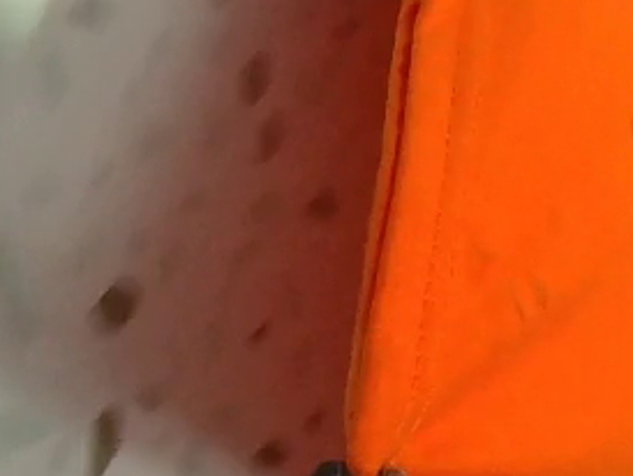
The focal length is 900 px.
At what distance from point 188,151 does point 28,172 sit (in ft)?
0.212

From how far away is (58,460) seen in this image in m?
0.294

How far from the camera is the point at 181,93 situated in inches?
13.66

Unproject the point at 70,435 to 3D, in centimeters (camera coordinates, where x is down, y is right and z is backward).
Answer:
(6.5, -8.0, -29.9)

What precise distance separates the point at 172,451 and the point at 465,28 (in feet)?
0.589

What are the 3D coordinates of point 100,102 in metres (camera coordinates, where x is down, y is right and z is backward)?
(-0.045, -0.073, -0.324)

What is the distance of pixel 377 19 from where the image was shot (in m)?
0.418

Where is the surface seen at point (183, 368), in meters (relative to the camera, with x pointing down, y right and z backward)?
(0.049, -0.049, -0.337)

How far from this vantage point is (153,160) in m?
0.337

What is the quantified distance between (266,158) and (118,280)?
3.39 inches

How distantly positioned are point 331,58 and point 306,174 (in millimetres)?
53

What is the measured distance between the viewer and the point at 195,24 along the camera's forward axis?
1.157 feet

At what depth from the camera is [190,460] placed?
0.336 meters

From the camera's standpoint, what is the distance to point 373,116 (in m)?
0.415

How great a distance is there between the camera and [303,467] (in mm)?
380

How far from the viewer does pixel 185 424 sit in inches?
13.22
